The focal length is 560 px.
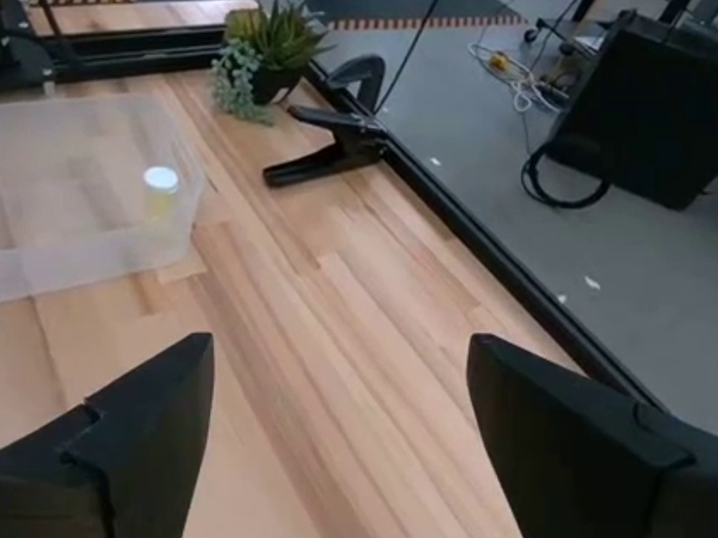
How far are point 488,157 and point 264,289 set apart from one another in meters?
2.06

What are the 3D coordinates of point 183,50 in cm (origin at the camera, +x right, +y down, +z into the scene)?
(-21.6, -26.9, 65.7)

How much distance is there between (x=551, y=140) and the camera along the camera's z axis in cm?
236.6

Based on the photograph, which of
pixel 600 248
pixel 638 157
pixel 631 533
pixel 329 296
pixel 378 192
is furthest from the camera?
pixel 638 157

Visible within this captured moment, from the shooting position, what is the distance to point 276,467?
36.3 centimetres

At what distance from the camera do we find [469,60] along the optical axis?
300.9cm

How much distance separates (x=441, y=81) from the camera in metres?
2.77

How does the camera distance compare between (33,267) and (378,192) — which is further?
(378,192)

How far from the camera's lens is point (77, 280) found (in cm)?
40.4

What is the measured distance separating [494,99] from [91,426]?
2.90 meters

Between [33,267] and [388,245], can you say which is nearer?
[33,267]

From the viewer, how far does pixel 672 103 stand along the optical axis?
84.76 inches

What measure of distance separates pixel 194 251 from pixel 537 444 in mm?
419

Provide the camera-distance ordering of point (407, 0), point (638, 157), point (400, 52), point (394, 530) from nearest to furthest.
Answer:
point (394, 530) < point (638, 157) < point (400, 52) < point (407, 0)

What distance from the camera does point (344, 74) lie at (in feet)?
2.25

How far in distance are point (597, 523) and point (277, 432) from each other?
327 mm

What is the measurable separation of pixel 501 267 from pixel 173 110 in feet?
1.27

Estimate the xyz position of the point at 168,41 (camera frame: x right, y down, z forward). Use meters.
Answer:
(-0.239, -0.285, 0.667)

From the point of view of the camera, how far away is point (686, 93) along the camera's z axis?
212.0cm

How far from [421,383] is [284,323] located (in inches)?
4.60

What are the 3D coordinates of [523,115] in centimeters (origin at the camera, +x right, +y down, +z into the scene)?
(76.9, -72.9, 270.9)

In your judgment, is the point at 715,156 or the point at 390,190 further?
the point at 715,156

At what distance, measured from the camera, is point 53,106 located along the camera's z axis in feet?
1.45
